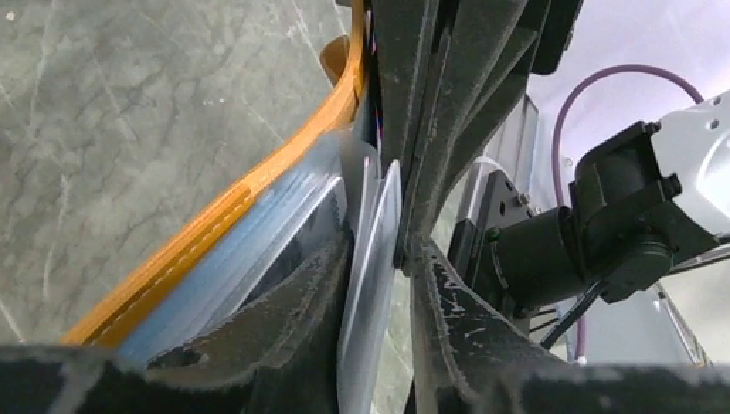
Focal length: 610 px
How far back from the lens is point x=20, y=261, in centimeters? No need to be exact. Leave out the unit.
21
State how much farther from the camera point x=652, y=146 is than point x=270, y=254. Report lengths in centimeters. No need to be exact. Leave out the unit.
23
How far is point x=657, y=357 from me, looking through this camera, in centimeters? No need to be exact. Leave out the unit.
68
